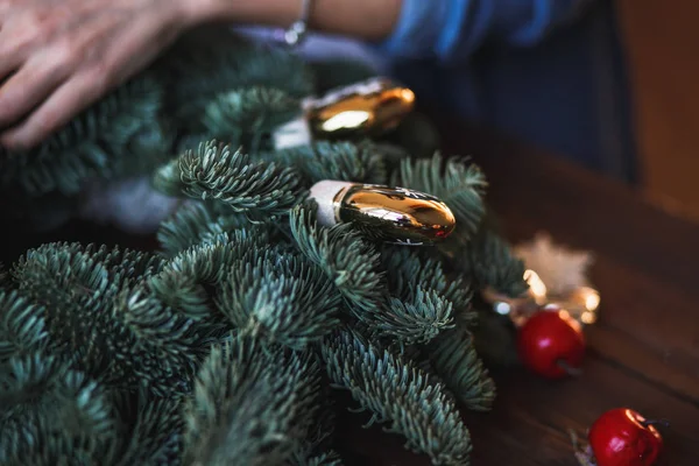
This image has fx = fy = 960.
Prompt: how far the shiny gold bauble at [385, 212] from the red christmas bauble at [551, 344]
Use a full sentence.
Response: Going straight from the shiny gold bauble at [385, 212] to the red christmas bauble at [551, 344] covers 11.0 cm.

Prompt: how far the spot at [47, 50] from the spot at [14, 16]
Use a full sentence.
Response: Going straight from the spot at [47, 50] to the spot at [14, 16] covers 2.0 cm.

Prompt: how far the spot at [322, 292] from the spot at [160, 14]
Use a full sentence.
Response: Going straight from the spot at [322, 292] to the spot at [160, 14] covers 17.8 cm.

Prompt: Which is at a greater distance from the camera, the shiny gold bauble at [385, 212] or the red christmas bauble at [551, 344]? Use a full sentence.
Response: For the shiny gold bauble at [385, 212] versus the red christmas bauble at [551, 344], the deeper object is the red christmas bauble.

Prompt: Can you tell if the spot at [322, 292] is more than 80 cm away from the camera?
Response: no

